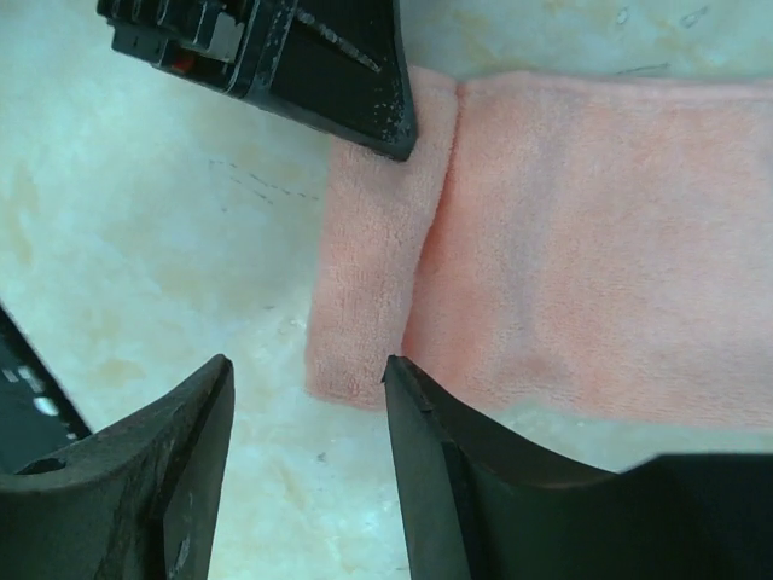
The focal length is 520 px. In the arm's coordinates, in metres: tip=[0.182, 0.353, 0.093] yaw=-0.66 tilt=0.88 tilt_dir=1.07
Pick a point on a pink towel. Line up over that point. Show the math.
Pink towel: pixel (587, 259)
Going straight down, the gripper lands at: (347, 342)
Offset right in the picture: about 0.095 m
Offset up in the picture: about 0.034 m
Picture right, in the arm's axes = (cos(yaw), sin(yaw)) = (cos(-0.66), sin(-0.66)) = (0.790, -0.613)
Picture up, in the arm's axes = (-sin(yaw), cos(yaw)) = (0.613, 0.790)
Move = offset right * picture right + offset up * picture up = 0.095 * (0.790, -0.613) + 0.034 * (0.613, 0.790) = (0.096, -0.031) m
Target = tip + move = (0.182, 0.353) + (0.096, -0.031) = (0.278, 0.322) m
Length of the move = sqrt(0.096^2 + (-0.031)^2) = 0.101 m
Lined up before moving (within 0.02 m)? 0.101 >= 0.02, so no
